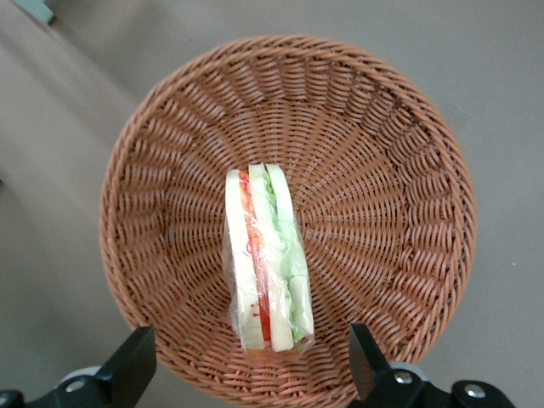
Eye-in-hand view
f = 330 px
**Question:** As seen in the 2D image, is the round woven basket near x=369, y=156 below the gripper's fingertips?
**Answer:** no

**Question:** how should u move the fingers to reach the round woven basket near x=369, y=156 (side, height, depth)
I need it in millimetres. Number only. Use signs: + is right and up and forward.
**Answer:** +97, +76, +142

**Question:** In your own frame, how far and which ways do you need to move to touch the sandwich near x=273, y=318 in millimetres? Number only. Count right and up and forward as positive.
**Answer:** +12, -19, +31

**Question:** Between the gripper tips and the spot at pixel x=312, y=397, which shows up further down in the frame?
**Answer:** the spot at pixel x=312, y=397

